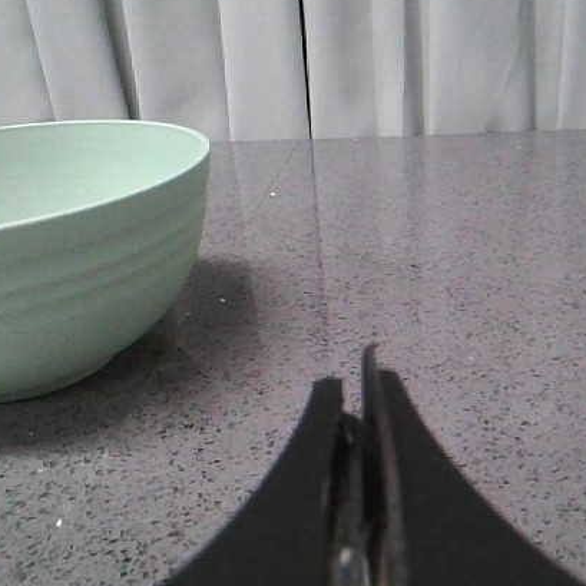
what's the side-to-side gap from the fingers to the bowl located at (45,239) 10.8 centimetres left
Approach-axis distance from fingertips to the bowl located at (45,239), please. 13.1 centimetres
